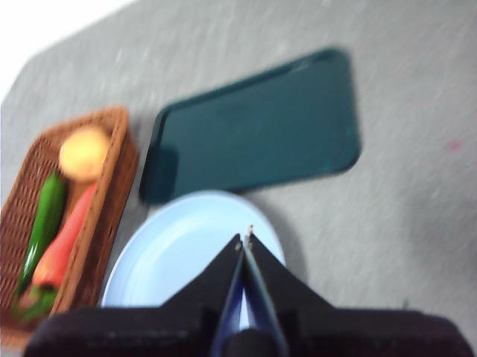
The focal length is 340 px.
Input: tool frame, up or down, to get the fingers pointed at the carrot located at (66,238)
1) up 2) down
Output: 2) down
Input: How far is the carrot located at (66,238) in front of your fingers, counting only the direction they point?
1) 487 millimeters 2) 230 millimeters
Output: 2) 230 millimeters
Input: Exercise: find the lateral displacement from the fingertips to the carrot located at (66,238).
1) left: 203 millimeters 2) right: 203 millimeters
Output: 1) left: 203 millimeters
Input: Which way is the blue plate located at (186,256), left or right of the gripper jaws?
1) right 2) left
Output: 2) left
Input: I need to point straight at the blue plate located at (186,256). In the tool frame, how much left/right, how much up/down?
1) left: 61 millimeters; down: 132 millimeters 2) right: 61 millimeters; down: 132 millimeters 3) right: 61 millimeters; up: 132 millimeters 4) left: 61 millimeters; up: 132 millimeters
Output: 1) left: 61 millimeters; down: 132 millimeters
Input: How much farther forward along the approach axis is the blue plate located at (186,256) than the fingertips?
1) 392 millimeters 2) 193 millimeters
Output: 2) 193 millimeters
